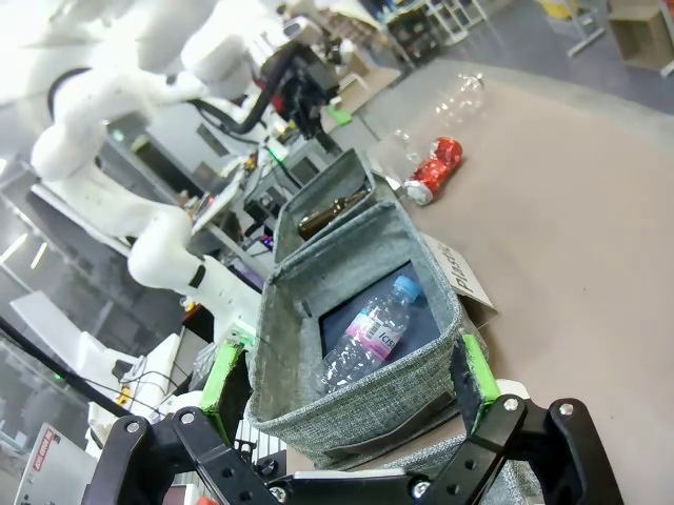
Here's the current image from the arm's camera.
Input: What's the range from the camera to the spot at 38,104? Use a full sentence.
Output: The camera is separated from the spot at 38,104 by 235.9 centimeters.
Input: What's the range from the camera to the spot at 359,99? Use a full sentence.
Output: The camera is separated from the spot at 359,99 by 214.6 centimeters.
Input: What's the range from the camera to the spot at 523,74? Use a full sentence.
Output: The camera is separated from the spot at 523,74 by 249.0 centimeters.
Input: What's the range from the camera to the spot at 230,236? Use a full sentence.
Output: The camera is separated from the spot at 230,236 by 251.2 centimeters.
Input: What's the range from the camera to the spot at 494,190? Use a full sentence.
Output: The camera is separated from the spot at 494,190 by 50.6 centimeters.
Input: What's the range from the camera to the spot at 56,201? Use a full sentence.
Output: The camera is separated from the spot at 56,201 by 271.0 centimeters.
